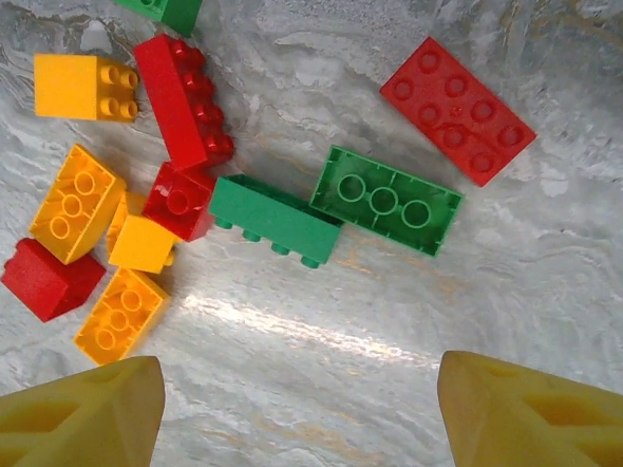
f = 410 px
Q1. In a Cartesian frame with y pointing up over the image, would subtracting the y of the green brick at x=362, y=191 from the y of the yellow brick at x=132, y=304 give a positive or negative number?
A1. negative

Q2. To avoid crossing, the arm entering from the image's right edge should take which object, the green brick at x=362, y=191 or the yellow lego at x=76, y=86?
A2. the green brick

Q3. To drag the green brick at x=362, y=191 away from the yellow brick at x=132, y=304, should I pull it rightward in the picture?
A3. yes

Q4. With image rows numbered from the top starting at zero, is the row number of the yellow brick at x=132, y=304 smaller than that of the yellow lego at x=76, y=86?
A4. no

